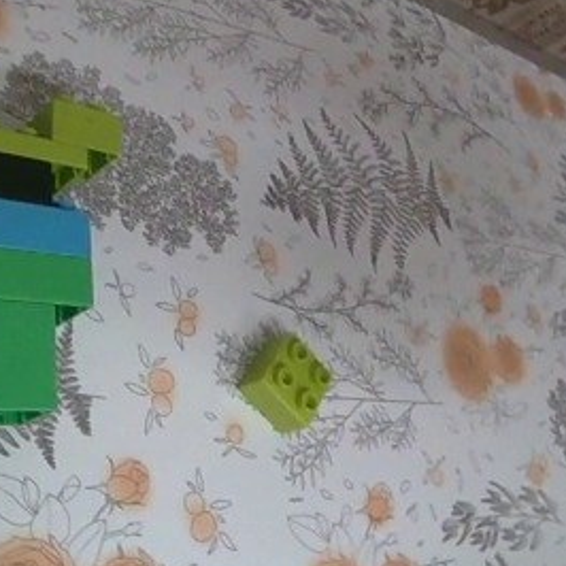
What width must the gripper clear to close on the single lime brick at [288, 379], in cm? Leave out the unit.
3.9
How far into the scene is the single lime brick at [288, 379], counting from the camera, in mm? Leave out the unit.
372
